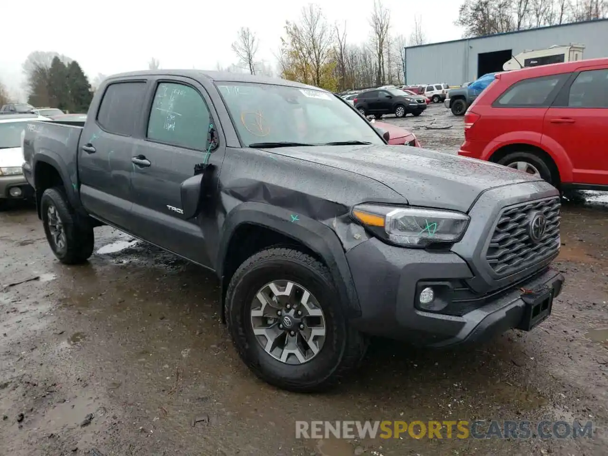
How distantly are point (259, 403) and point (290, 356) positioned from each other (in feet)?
1.00

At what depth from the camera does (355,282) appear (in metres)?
2.22

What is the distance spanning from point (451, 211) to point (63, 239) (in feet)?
13.6

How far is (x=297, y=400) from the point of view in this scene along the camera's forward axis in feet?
8.54

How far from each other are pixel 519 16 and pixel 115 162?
238 ft

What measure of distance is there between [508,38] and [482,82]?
22219 mm

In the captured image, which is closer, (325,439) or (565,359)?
(325,439)

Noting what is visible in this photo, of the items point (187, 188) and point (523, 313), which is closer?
point (523, 313)

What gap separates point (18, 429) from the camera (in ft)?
8.09

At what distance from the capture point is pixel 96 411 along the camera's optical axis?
101 inches

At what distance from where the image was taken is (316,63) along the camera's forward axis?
2941 centimetres

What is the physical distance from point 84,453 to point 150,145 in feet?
6.89

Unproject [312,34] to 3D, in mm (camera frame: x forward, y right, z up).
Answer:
(32281, 606, 13348)

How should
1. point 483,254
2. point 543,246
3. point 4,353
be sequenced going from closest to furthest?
point 483,254, point 543,246, point 4,353

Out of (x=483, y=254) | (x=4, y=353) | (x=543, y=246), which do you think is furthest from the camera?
(x=4, y=353)

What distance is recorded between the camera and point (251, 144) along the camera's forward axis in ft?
9.77

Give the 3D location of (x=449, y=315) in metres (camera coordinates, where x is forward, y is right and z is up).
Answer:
(2.19, 0.68, -0.41)

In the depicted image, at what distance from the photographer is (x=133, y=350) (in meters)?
3.22

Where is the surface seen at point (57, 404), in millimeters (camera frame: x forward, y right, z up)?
(2656, -1400, -1001)

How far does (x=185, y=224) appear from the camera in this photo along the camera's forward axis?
3.19 m

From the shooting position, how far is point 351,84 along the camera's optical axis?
2258 inches

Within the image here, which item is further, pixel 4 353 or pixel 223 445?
pixel 4 353

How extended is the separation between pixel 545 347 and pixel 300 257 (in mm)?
1823
